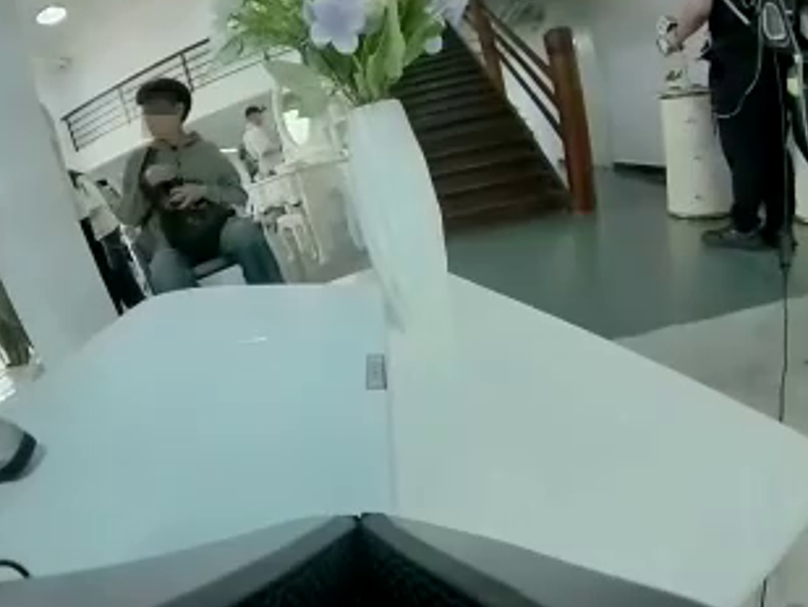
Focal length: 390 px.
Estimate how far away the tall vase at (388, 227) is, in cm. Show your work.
Real size ≈ 8.3 cm
Endpoints: (355, 237), (440, 212)
Size in the image = sqrt((440 - 355)^2 + (237 - 212)^2) = 89 px
Depth = focal length * real size / size in the image = 390 * 8.3 / 89 = 36.4 cm
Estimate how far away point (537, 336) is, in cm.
31.3
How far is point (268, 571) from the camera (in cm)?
7.4
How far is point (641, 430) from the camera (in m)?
0.19
